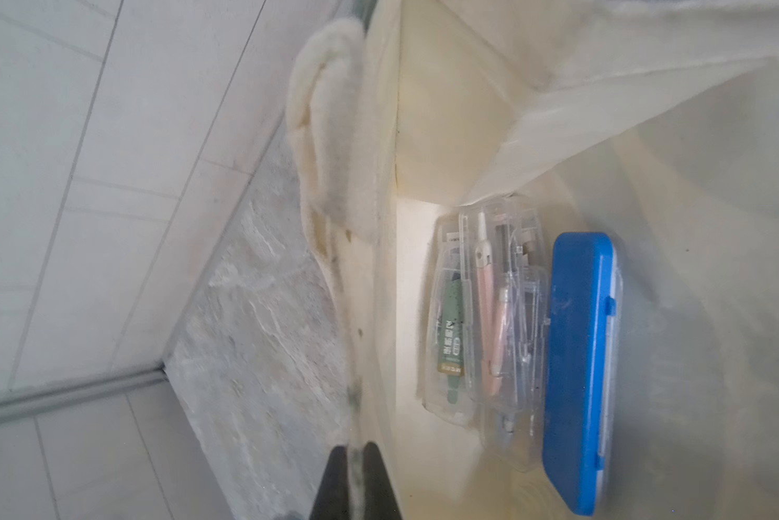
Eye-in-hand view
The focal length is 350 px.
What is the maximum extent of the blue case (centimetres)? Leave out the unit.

18.0

